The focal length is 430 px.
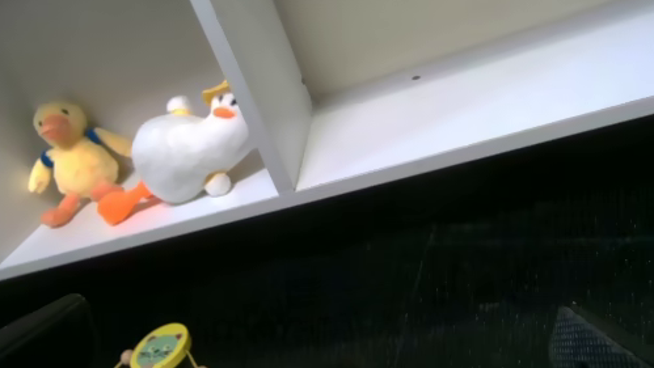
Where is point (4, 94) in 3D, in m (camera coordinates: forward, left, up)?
(0.436, 0.348, 0.096)

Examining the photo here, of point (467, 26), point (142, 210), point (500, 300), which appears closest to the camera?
point (500, 300)

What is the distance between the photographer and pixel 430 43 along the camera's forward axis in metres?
0.453

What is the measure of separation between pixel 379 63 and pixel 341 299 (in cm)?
25.9

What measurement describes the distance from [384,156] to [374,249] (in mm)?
92

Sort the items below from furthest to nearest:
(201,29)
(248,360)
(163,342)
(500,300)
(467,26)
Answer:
(467,26), (201,29), (163,342), (248,360), (500,300)

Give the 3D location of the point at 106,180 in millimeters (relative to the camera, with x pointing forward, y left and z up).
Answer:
(441, 234, 4)

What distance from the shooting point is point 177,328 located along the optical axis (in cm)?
35.3

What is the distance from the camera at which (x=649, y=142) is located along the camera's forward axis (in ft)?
1.199

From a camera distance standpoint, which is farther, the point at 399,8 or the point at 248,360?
the point at 399,8

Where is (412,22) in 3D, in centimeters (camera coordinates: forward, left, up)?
(44.2, -8.7, 16.5)

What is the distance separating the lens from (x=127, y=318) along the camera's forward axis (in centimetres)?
40.5

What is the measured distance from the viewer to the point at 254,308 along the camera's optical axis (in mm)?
361

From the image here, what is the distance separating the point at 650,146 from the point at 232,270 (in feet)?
1.230

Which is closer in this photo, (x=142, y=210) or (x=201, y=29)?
(x=142, y=210)

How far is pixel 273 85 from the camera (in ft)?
1.116

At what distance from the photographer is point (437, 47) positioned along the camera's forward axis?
1.496 ft

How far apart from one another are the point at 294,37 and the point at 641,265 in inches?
13.88

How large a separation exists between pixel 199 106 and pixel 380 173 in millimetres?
191

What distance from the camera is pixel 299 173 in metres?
0.340

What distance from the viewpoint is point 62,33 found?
1.367 ft

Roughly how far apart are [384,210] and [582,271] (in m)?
0.168

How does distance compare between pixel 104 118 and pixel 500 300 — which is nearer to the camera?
pixel 500 300
